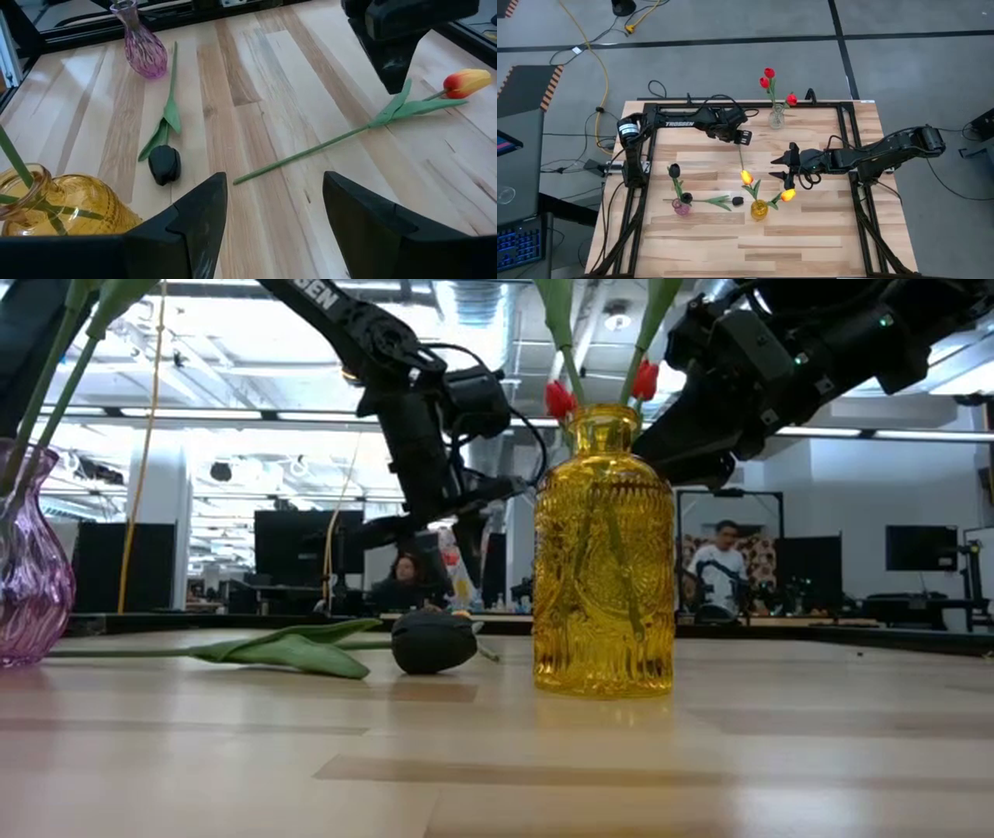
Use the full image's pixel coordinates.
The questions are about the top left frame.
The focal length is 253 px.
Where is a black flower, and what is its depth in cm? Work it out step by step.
Pixel: (162, 162)
Edges: (150, 169), (180, 158)
Apparent span = sqrt((180 - 150)**2 + (169 - 158)**2) = 32 px
Real span ~ 3.2 cm
Distance = focal length * real span / apparent span = 253 * 3.2 / 32 = 25.3 cm
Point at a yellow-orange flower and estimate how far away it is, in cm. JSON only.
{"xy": [334, 139], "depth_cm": 29.0}
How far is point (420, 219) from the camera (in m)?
0.07
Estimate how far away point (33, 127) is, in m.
0.37
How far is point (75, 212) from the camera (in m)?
0.16
